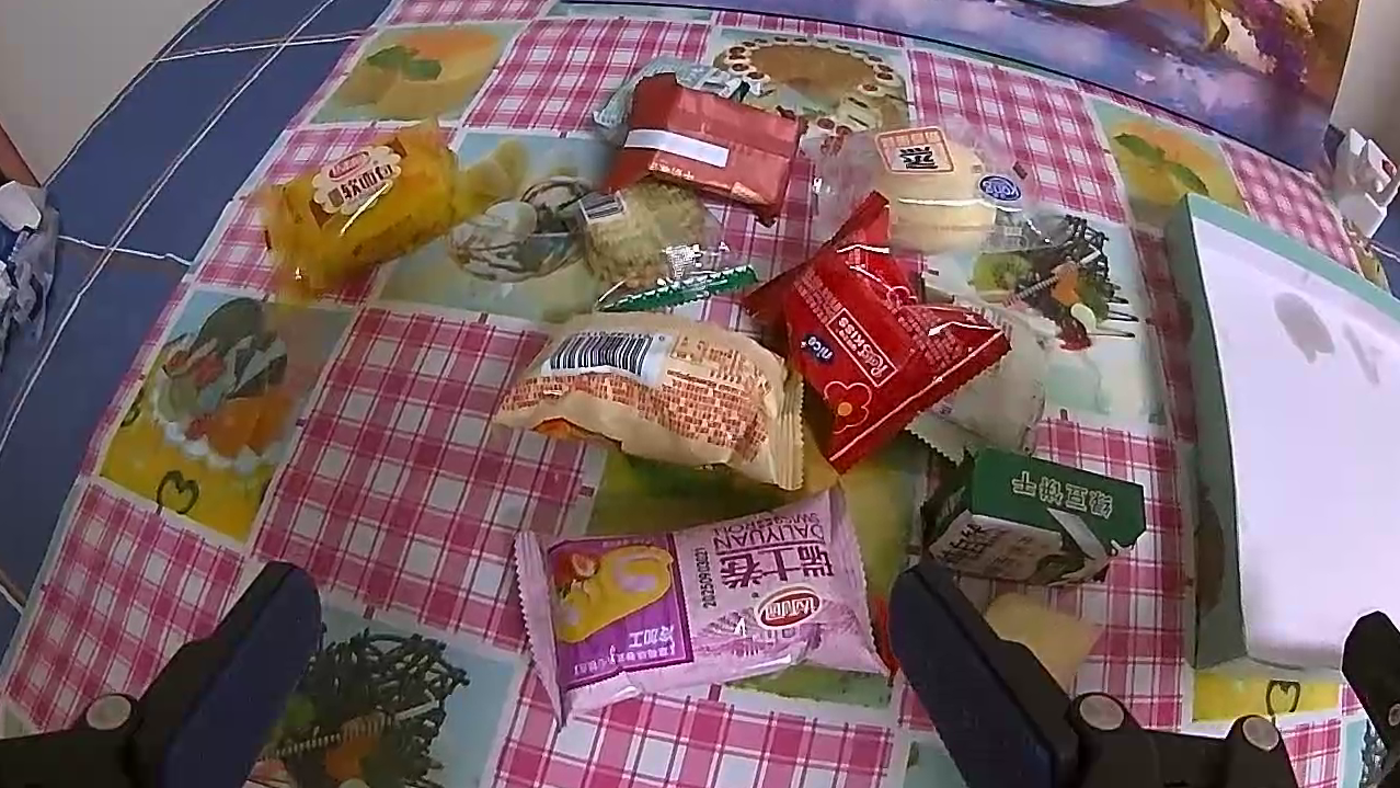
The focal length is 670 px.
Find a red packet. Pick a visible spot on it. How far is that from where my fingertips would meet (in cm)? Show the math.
Where the fingertips would meet: at (598, 551), depth ≈ 13.1 cm
Red packet: at (714, 145), depth ≈ 26.4 cm
Forward = object depth - fingertip depth = 26.4 - 13.1 = 13.3 cm
Right of the fingertips ≈ 4.8 cm
Down from the fingertips ≈ -13.0 cm
Total distance = √(forward² + right² + down²) = √(13.3² + 4.8² + (-13.0)²) = 19.2 cm
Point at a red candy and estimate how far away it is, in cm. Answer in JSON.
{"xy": [879, 352], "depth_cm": 20.6}
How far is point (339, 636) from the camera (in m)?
0.21
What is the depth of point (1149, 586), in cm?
17.9
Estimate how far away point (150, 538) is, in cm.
24.3
